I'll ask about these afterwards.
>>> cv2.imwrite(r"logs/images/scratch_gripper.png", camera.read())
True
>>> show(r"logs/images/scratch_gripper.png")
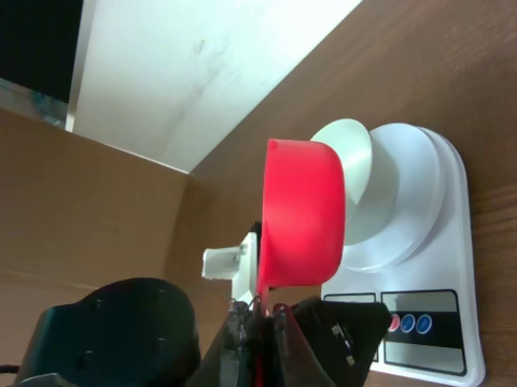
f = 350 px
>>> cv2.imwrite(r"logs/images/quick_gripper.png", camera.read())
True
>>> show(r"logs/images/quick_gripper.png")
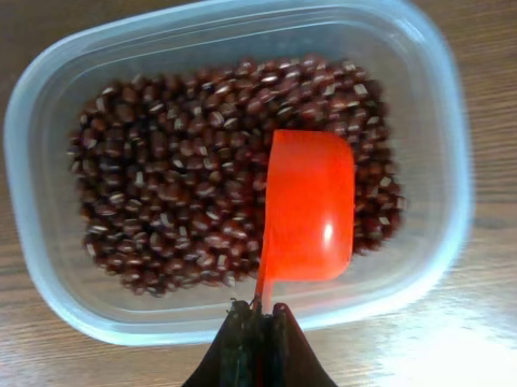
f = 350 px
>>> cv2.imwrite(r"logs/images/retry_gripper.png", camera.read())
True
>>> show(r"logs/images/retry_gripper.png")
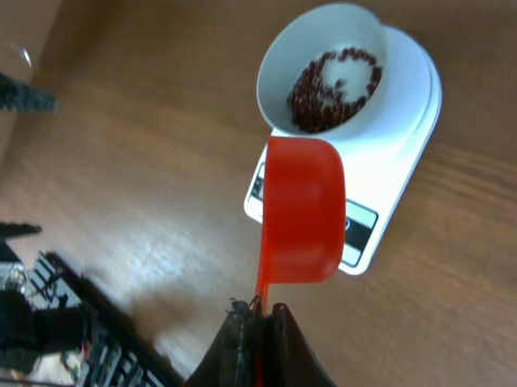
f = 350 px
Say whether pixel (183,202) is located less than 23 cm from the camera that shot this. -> nope
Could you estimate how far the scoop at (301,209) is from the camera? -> approx. 11.4 cm
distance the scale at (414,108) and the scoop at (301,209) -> approx. 22.5 cm
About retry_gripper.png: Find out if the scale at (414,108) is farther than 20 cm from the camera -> yep
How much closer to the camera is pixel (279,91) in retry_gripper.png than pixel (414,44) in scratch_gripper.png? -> 5.4 cm
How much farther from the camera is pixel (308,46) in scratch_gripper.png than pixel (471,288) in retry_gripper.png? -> 35.6 cm
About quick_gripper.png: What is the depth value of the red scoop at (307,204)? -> approx. 11.2 cm
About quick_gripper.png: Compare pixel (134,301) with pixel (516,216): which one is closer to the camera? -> pixel (134,301)
